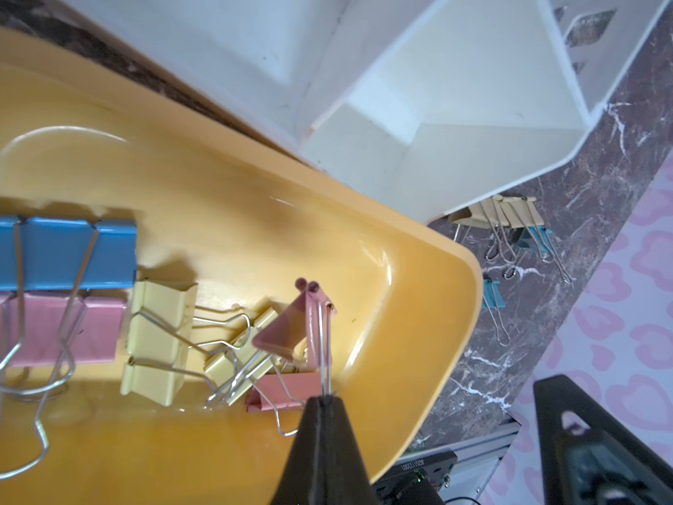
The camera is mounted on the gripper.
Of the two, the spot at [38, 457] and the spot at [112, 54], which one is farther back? The spot at [38, 457].
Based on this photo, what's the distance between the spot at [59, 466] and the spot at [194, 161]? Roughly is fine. About 146 mm.
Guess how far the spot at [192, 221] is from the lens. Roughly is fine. About 132 mm.
